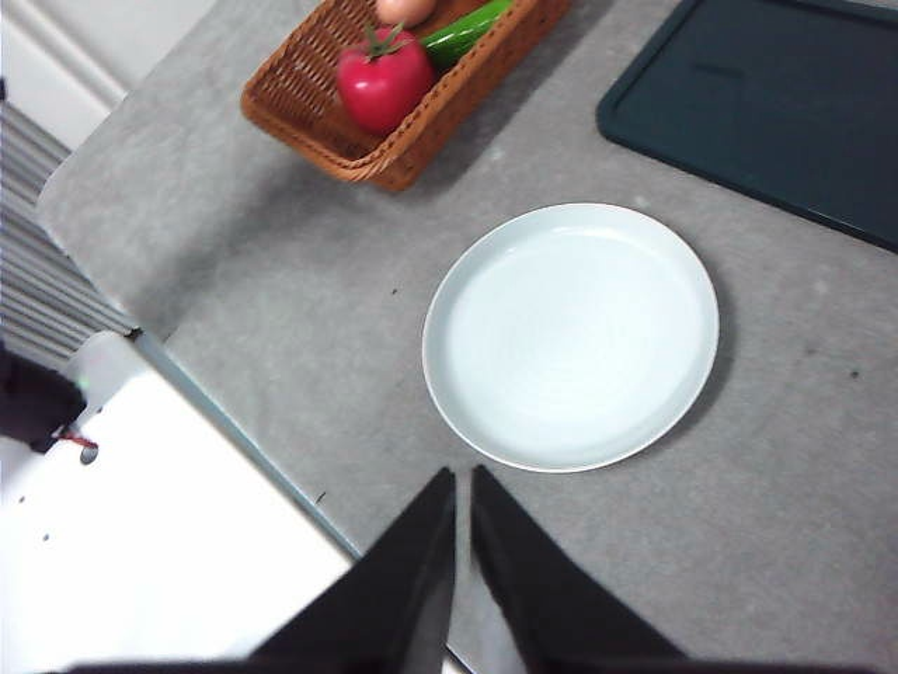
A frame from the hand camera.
How distant is the plate at pixel (571, 336) from the tomato at pixel (382, 79) in millimetres? Digits only. -> 235
Verify: width of the plate > 380 mm? -> No
